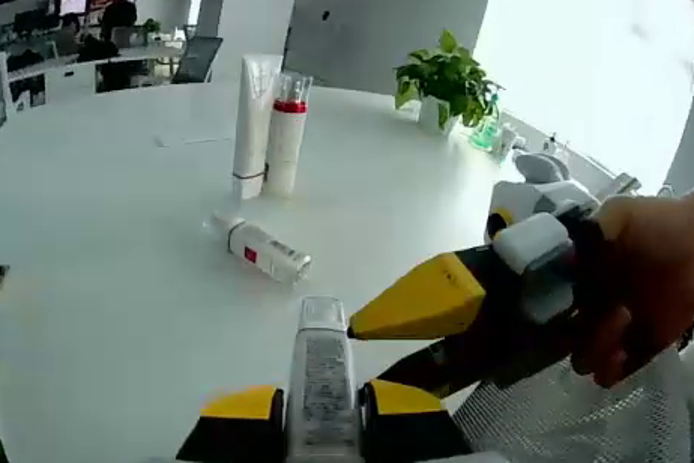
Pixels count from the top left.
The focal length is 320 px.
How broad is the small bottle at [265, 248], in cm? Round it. 4 centimetres
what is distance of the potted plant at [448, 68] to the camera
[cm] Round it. 89 centimetres
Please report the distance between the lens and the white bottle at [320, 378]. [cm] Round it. 10 centimetres
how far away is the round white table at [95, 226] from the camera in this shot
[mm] 297 millimetres
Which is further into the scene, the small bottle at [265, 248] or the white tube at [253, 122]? the white tube
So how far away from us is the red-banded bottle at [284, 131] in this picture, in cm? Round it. 37 centimetres
